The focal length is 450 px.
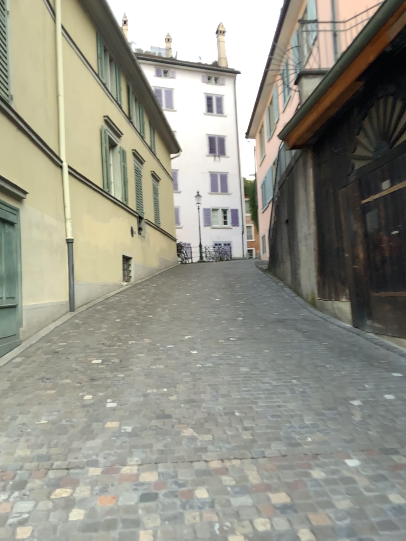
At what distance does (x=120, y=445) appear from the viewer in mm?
2998

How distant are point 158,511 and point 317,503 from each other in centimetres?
82

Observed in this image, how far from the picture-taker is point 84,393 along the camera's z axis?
4016 mm

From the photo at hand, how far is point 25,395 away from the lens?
3979 mm

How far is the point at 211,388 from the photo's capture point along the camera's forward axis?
413cm

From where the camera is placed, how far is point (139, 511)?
2297 millimetres

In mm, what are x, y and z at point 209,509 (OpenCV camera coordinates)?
(28, 1234, 2303)

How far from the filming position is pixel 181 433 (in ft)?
10.5

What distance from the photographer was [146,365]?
4.88 meters

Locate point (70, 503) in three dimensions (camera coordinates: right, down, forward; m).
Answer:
(-0.71, 1.24, 2.37)

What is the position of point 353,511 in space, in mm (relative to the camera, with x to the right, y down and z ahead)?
(751, 1221, 2258)

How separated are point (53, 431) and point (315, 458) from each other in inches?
72.3

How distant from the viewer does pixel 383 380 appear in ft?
14.0

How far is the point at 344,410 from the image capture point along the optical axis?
11.7 ft
